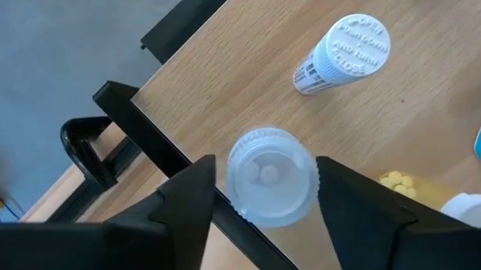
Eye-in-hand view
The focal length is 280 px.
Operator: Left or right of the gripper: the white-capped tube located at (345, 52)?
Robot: right
